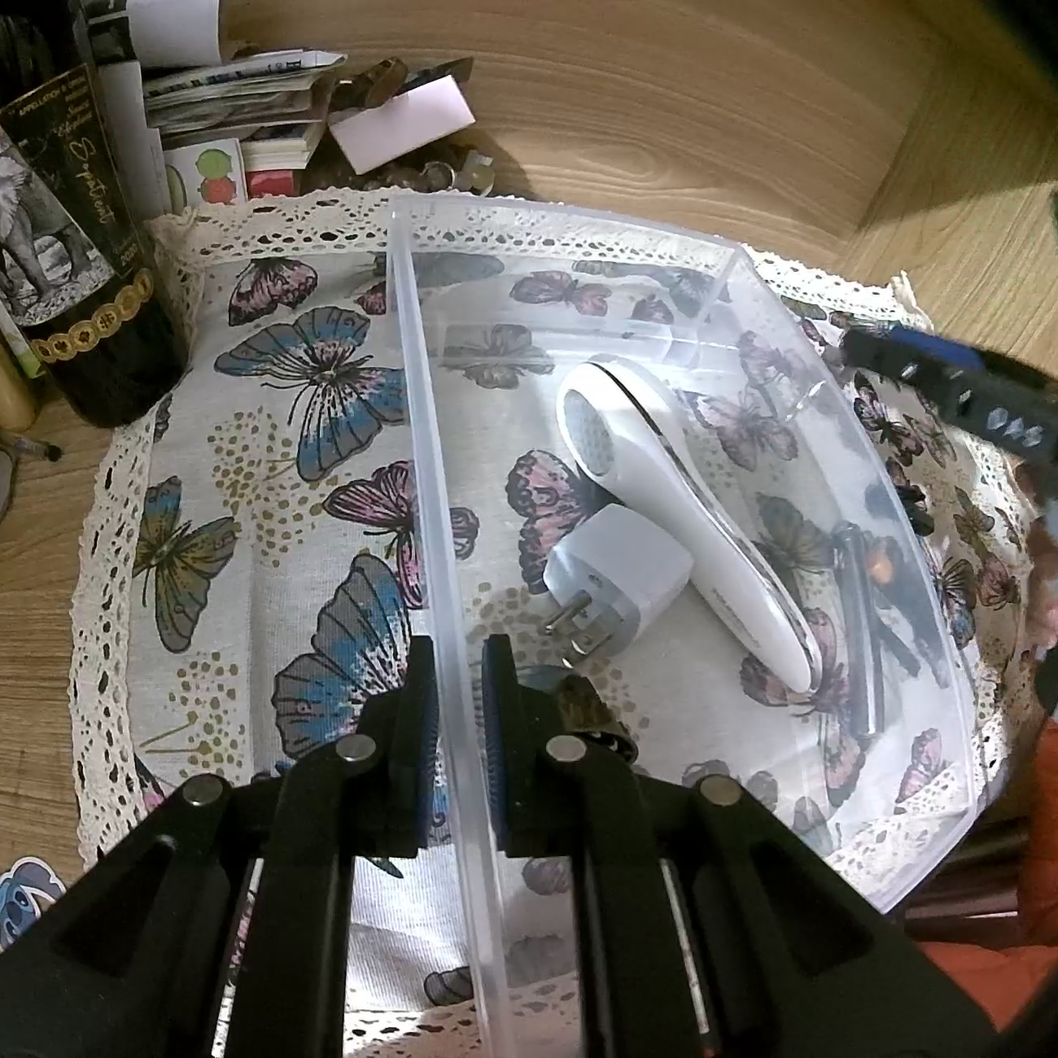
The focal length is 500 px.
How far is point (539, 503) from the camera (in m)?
0.187
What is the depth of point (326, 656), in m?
0.151
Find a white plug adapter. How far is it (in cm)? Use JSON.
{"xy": [613, 574], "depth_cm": 13.7}
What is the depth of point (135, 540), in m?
0.165
